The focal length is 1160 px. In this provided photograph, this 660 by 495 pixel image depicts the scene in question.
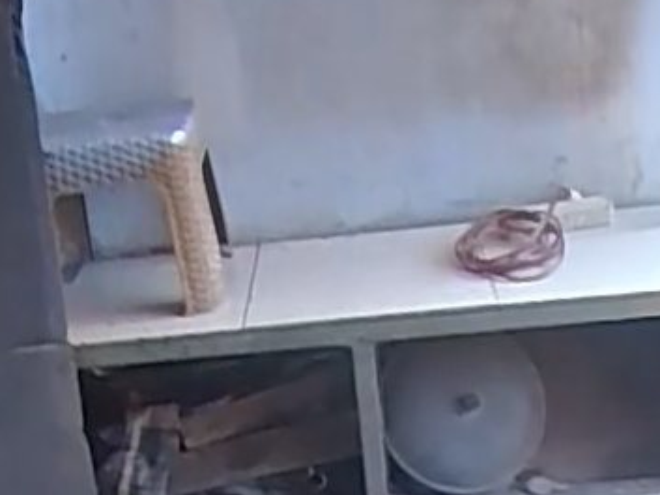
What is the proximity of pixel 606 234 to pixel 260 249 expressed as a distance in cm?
57.8

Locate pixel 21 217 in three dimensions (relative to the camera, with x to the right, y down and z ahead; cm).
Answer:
(-40.1, -3.9, 152.0)

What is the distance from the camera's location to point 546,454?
1.858m

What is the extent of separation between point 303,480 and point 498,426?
12.56 inches

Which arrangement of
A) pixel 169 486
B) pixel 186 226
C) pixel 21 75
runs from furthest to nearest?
pixel 169 486
pixel 186 226
pixel 21 75

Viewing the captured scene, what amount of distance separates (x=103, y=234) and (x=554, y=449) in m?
0.808

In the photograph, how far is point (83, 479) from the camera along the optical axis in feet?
4.958

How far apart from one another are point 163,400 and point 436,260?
0.479m

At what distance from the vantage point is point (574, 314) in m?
1.763

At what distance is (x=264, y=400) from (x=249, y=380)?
41mm

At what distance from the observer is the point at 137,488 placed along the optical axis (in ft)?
6.004

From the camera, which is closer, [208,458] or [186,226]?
[186,226]

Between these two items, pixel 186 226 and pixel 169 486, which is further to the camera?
pixel 169 486

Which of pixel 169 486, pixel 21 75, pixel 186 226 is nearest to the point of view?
pixel 21 75

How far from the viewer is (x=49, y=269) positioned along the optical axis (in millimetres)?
1550

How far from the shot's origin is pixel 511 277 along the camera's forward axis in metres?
1.782

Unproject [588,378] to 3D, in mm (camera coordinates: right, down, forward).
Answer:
(404, 205, 1818)

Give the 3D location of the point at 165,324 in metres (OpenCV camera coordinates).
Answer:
(-0.238, 0.111, 1.685)

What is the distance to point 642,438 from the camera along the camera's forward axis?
1851mm

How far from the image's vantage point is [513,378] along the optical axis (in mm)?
1815

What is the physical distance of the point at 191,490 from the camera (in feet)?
6.074

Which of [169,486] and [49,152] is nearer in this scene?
[49,152]

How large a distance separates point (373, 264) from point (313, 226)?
19.8 cm
